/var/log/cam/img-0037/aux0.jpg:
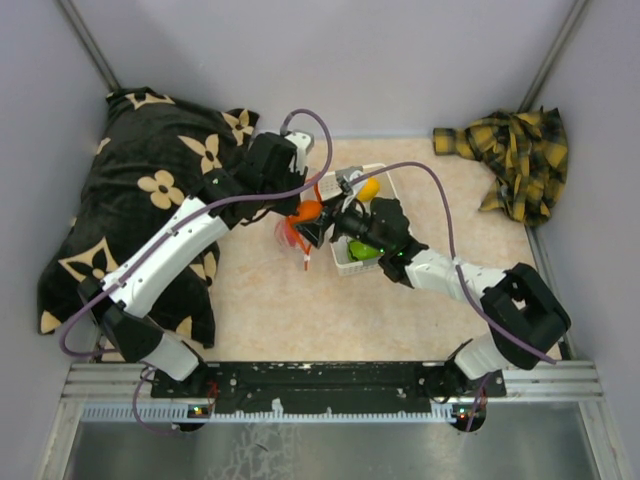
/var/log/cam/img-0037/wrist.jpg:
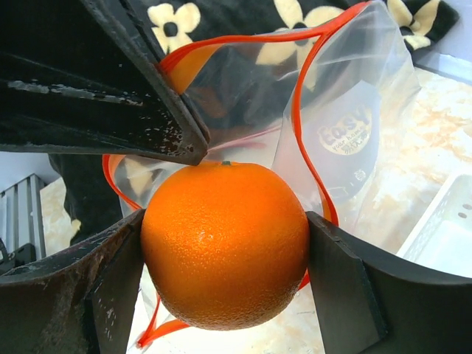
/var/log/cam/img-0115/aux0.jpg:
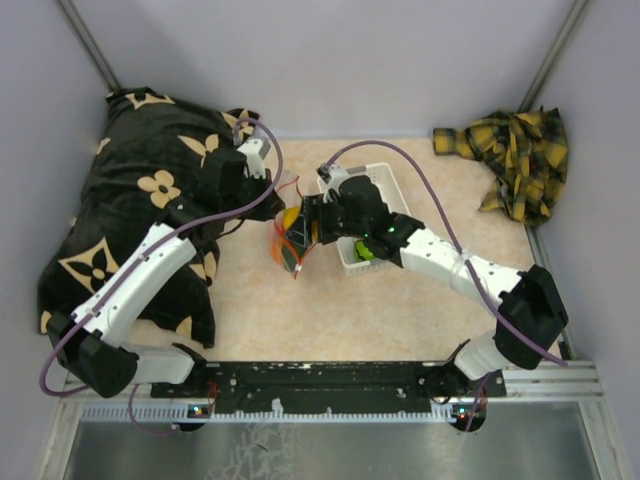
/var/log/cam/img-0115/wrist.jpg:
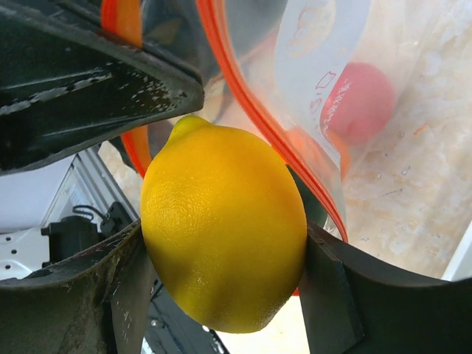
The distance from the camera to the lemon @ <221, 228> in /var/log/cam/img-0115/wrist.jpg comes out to 9.1 centimeters.
